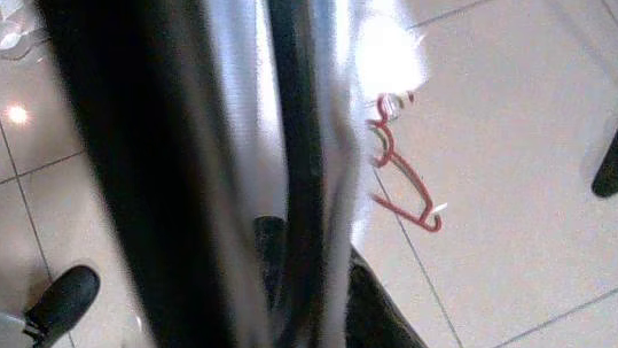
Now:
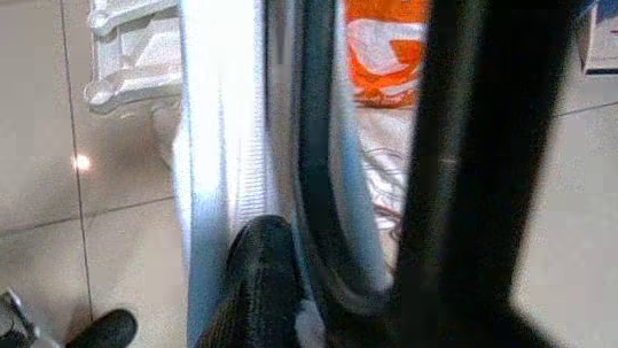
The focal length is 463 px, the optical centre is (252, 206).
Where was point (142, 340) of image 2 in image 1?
[108, 290]
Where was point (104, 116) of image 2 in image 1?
[19, 62]
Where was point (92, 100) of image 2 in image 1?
[0, 45]
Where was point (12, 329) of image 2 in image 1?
out of view
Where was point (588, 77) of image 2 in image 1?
out of view
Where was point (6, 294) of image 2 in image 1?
out of view
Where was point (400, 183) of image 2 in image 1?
[345, 90]
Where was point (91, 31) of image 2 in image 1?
out of view
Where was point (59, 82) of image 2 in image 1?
out of view
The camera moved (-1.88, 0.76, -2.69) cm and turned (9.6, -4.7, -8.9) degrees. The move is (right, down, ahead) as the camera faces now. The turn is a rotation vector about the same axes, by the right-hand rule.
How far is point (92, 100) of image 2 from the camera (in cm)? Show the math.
Same point in image 1: (0, 45)
Lens distortion: small
Corrected for the turn = (0, 45) rotated by (-9.6, 4.7, 8.9) degrees = (77, 101)
Disparity in x = 77 - 92 = -15 px
Pixels from centre = 77 - 252 = -175 px
Depth = (focal length * move right - pixels from centre * move ahead) / disparity = (463 * (-1.88) - (-175) * (-2.69)) / (-15) = (-870.44 - 470.75) / (-15) = -1341.19 / (-15) = 89.4 cm
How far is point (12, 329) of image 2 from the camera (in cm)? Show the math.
Same point in image 1: out of view, so can't triangulate
Estimated depth ≈ 45.1 cm
